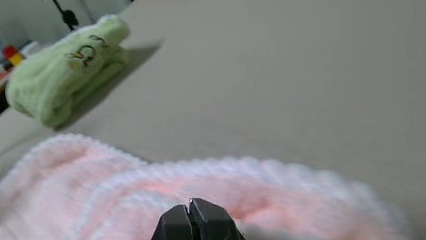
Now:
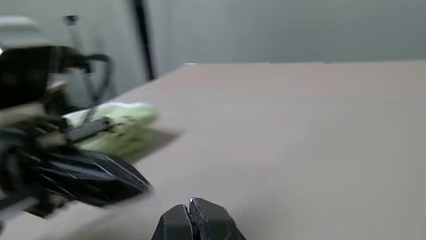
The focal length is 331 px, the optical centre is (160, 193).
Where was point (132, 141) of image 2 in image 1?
[106, 66]
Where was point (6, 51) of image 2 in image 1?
out of view
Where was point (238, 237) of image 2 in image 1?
on the gripper
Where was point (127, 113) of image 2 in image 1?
[93, 32]
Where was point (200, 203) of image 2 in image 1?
on the gripper
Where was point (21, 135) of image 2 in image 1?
out of view
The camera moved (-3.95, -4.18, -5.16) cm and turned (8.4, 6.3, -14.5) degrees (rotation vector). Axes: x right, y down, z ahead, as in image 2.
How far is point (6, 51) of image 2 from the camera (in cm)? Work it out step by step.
Same point in image 1: out of view, so can't triangulate
Depth: about 17.4 cm
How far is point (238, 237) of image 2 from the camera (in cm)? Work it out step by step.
Same point in image 1: it moves with the camera, so can't triangulate
Depth: about 7.4 cm
